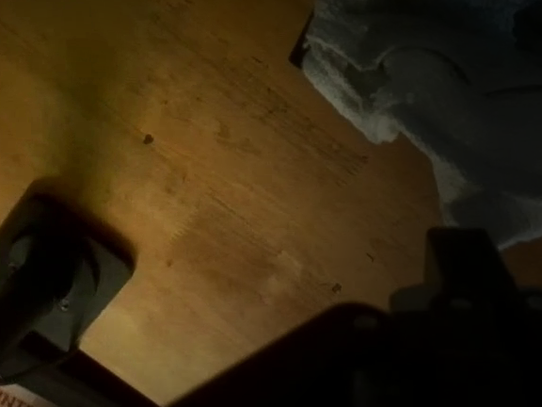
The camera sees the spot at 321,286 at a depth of 415 mm.
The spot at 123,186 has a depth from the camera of 412 mm.
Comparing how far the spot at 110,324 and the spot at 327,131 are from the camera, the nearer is the spot at 327,131.
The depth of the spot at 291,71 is 365 mm.
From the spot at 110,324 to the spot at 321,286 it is 140 mm.
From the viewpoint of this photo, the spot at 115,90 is 389 mm away.
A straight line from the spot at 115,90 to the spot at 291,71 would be 100 mm long.
